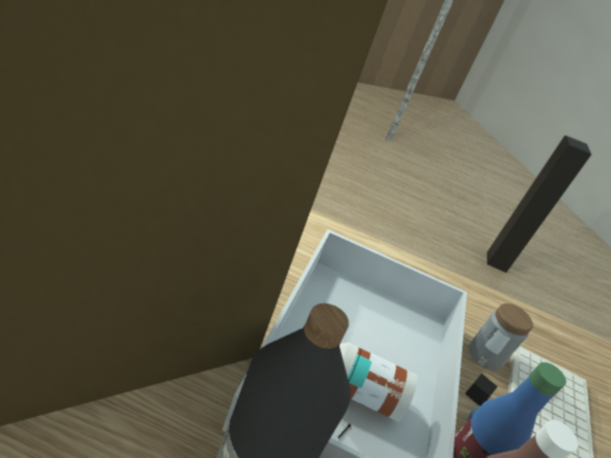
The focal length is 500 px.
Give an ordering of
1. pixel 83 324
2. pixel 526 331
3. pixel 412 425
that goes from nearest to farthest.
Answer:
pixel 83 324, pixel 412 425, pixel 526 331

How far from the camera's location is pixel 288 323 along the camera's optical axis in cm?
76.9

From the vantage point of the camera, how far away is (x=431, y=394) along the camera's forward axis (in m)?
0.741

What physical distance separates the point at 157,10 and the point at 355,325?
590 mm

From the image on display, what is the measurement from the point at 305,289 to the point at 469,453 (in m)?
0.364

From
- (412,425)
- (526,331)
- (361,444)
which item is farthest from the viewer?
(526,331)

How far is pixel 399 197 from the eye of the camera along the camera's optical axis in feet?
9.399

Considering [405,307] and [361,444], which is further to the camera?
[405,307]

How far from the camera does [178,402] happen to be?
2.027 ft

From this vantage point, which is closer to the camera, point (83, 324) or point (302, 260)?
point (83, 324)

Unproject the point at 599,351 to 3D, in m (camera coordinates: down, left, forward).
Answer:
(0.234, -0.559, 0.946)

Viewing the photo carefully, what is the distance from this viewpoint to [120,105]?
36.9 cm

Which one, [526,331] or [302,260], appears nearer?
[526,331]

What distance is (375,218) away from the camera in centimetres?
261.9

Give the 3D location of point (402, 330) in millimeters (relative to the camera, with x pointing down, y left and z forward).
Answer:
(170, -162, 831)

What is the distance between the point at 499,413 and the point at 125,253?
1.401ft

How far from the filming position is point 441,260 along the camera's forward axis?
2481 millimetres

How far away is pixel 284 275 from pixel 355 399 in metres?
0.203

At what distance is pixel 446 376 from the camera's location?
72.5 centimetres

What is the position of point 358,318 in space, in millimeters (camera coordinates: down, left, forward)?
(148, -88, 824)

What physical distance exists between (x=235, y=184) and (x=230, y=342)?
25.9cm

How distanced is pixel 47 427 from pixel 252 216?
330mm

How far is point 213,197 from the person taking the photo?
1.550 feet
